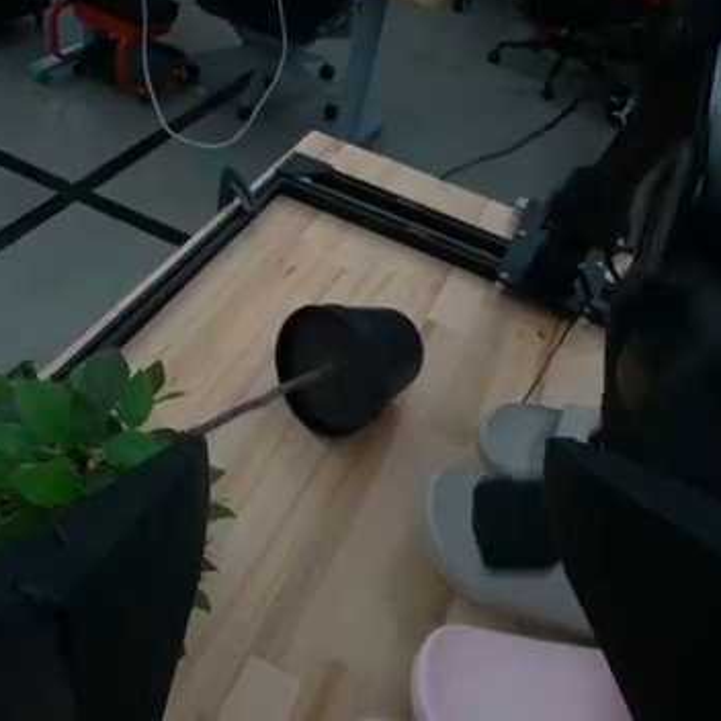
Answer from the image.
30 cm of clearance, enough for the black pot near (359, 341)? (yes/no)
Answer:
Yes
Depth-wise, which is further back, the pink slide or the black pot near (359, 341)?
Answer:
The black pot
